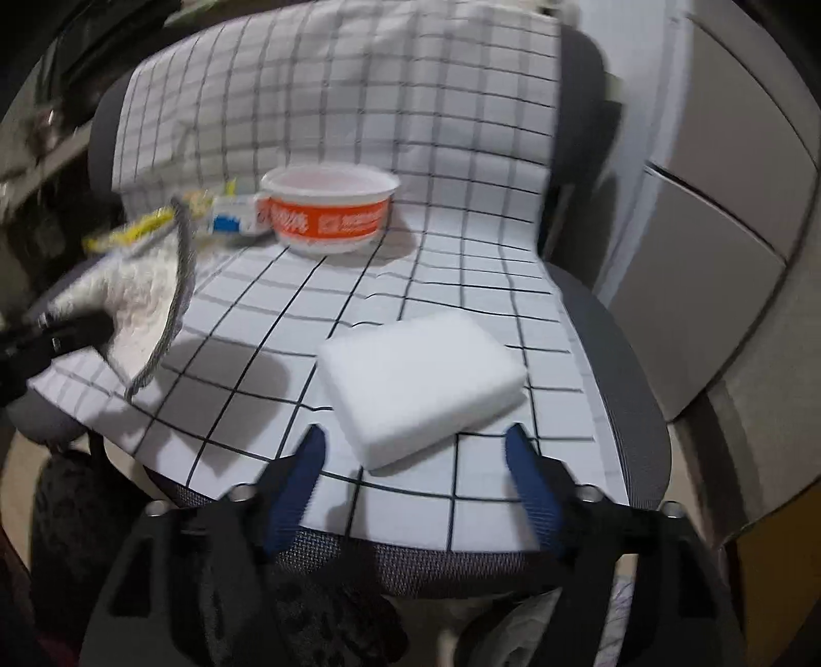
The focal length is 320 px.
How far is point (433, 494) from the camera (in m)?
0.144
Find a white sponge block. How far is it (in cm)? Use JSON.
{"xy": [406, 385], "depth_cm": 15.2}
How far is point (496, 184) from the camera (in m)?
0.330
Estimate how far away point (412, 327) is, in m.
0.183
